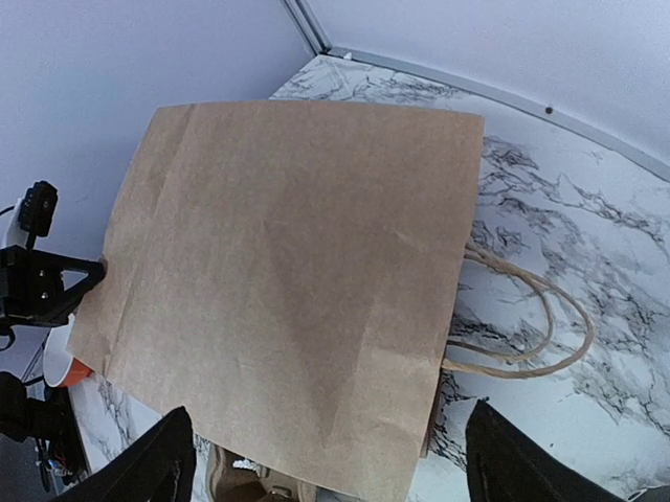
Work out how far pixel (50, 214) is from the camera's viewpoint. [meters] 0.302
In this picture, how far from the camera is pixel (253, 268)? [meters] 0.237
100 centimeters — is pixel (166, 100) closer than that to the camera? Yes
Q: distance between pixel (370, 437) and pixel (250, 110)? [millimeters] 260
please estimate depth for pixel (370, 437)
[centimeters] 18.2
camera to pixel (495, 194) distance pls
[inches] 12.5
